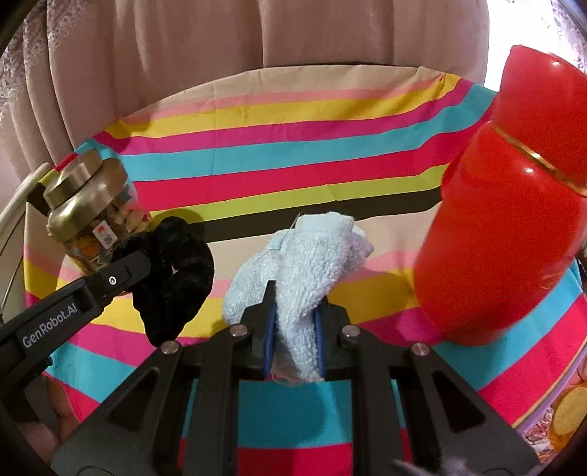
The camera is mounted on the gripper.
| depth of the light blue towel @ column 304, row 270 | 4.1 inches |
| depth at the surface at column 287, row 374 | 3.7 inches |
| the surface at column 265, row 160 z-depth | 15.7 inches |
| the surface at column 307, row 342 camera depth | 3.6 inches |
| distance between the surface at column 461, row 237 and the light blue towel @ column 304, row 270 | 4.4 inches |
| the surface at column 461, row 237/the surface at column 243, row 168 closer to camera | the surface at column 461, row 237 |
